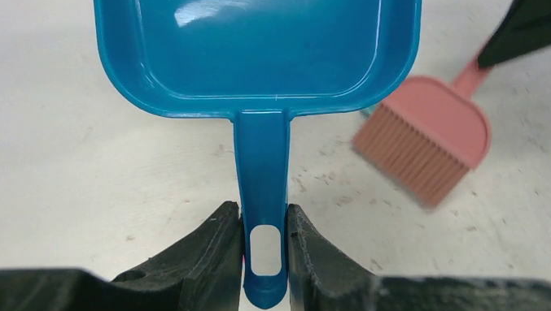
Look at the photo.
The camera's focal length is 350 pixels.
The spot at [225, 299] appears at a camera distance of 10.3 cm.
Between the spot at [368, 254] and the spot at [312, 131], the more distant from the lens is the spot at [312, 131].
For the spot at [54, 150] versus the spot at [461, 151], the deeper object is the spot at [54, 150].
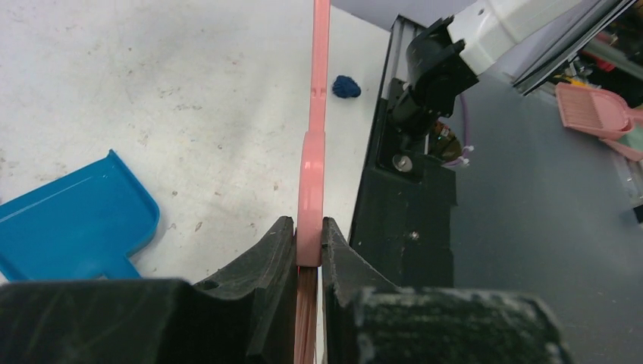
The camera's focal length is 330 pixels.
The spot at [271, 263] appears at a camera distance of 9.0 cm.
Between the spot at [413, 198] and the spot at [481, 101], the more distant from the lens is the spot at [481, 101].
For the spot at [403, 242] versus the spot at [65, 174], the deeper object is the spot at [403, 242].
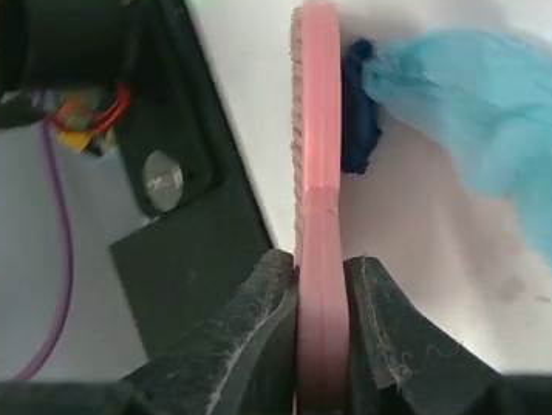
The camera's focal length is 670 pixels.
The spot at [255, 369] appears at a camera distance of 8.1 cm.
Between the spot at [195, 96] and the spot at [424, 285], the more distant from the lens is the spot at [195, 96].
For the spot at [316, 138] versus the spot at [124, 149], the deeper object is the spot at [124, 149].
